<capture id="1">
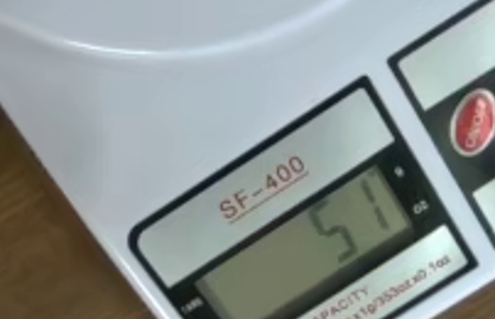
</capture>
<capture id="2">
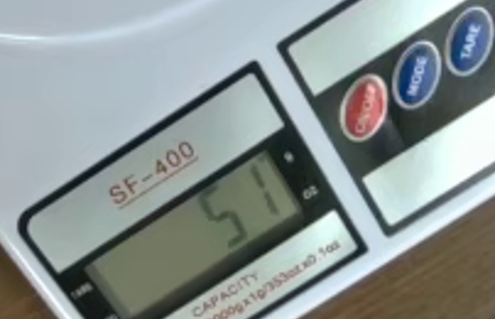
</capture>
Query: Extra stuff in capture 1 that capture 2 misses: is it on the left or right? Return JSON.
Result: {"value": "left"}
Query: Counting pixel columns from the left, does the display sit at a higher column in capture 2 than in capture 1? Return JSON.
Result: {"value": "no"}
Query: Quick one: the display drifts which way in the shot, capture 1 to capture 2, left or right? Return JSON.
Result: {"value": "left"}
